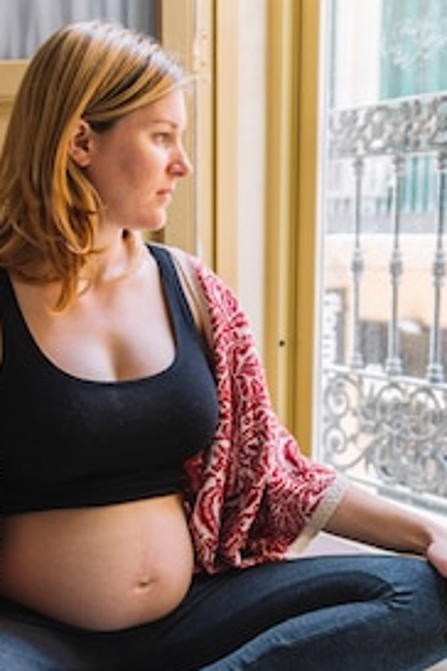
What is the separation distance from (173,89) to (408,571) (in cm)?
64

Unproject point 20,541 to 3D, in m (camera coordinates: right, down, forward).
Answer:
(-0.24, 0.25, 1.15)

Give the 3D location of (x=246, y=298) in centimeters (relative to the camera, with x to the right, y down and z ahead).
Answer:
(4, -7, 201)

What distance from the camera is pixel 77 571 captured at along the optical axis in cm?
114

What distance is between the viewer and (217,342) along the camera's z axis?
1296 millimetres

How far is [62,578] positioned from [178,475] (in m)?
0.21

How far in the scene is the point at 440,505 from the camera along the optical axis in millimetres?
1999

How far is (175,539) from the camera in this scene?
48.0 inches

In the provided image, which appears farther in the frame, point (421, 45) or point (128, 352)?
point (421, 45)

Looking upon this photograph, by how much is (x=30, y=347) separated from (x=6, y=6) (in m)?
1.02

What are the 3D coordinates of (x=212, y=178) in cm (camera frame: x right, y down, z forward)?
(-2, -30, 192)

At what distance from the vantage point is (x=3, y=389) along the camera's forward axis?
44.6 inches

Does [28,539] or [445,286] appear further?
[445,286]

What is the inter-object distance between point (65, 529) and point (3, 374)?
7.8 inches

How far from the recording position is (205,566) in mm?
1289

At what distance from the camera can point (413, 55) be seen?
2.04 meters

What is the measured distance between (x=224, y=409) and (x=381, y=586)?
291 mm

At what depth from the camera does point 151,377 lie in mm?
1191

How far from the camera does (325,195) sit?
2.02 meters

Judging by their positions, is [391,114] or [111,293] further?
[391,114]

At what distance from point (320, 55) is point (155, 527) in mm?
1141
